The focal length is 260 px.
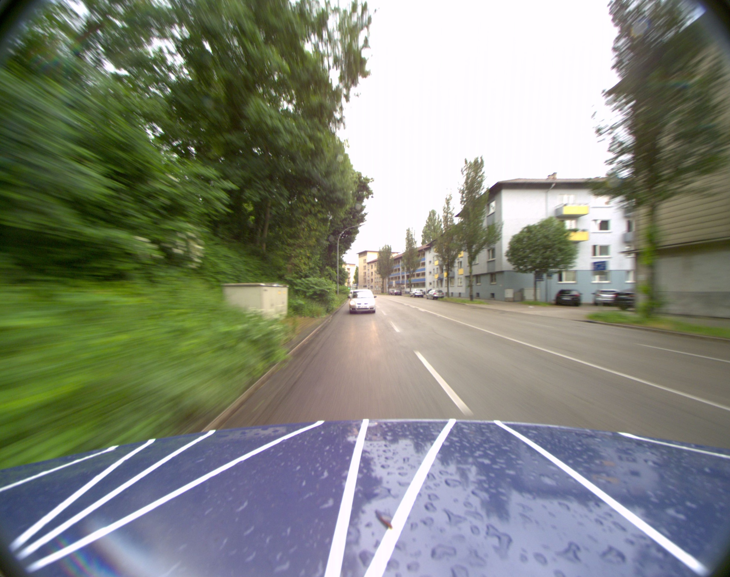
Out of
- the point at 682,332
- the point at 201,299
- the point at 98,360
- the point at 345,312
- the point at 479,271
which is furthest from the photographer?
the point at 479,271

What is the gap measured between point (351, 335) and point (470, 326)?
4.55 metres

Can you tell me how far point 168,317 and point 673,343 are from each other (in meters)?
12.7

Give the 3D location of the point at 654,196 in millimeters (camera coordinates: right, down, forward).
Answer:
(11259, -3706, 10010)

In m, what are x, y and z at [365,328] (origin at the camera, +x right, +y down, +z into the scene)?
(-0.04, 1.46, 10.00)

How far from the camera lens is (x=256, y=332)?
5.15 m

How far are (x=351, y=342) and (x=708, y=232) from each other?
53.5 feet

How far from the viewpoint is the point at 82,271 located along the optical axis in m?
5.39

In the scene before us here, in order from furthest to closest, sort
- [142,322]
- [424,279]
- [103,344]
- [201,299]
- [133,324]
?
[424,279]
[201,299]
[142,322]
[133,324]
[103,344]

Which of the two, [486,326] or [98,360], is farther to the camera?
[486,326]

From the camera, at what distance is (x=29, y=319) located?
3336 mm

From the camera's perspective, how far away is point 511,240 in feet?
77.4

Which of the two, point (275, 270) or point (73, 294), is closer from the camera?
point (73, 294)

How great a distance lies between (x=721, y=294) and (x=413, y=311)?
1318 centimetres

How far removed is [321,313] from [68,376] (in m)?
11.3

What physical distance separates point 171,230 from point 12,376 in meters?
5.54

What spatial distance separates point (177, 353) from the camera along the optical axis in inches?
166

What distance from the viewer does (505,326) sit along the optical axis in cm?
978

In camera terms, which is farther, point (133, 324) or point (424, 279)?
point (424, 279)

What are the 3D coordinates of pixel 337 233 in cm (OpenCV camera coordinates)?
(-377, -759, 3342)

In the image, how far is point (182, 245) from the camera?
7.62 metres

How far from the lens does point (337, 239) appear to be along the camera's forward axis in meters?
34.7

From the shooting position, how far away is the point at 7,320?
2843 mm
